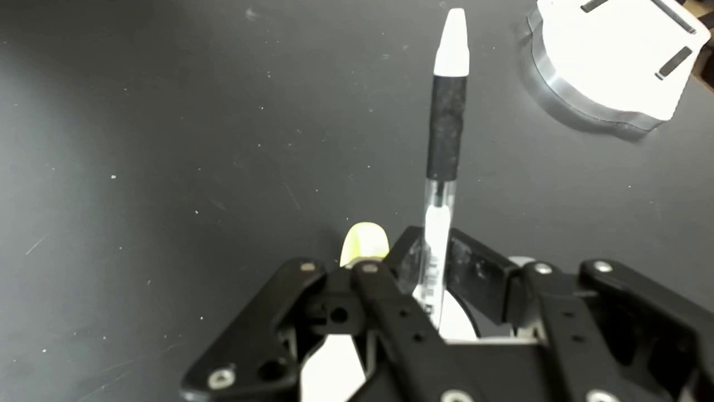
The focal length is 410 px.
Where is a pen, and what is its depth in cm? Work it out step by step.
Position in the image: (452, 52)
Edges: (427, 166), (456, 169)
Apparent span = √((456 - 427)² + (169 - 166)²) = 29 px
Physical span ≈ 1.0 cm
Distance = focal length × physical span / apparent span = 410 × 1.0 / 29 = 14.1 cm
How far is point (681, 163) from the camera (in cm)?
43.0
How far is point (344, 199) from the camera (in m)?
0.313
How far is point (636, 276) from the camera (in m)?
0.118
